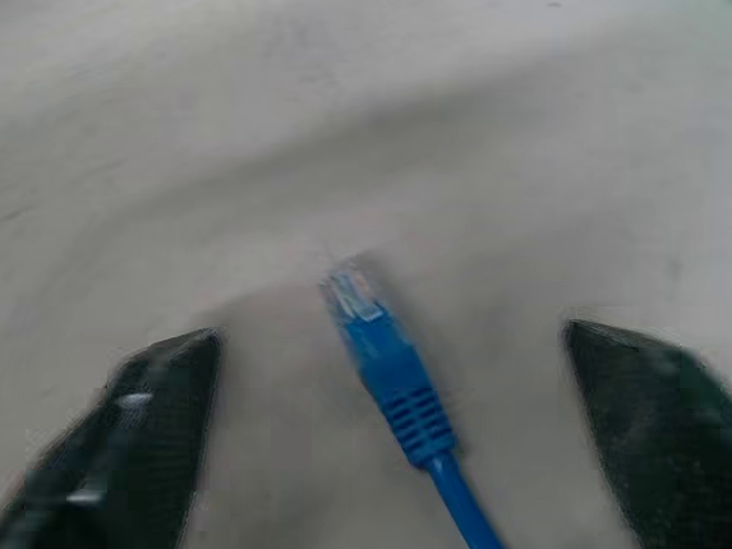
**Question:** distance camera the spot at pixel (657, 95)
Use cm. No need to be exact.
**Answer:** Around 13 centimeters

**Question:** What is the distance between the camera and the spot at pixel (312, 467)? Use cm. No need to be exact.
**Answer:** Around 9 centimeters

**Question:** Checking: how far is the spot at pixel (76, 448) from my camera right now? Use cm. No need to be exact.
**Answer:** Around 6 centimeters

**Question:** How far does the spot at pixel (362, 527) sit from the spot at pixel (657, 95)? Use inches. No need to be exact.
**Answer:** Around 5 inches

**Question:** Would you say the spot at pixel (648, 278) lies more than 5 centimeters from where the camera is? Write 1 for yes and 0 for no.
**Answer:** 1

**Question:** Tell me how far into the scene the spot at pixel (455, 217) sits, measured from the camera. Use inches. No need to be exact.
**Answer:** Around 5 inches

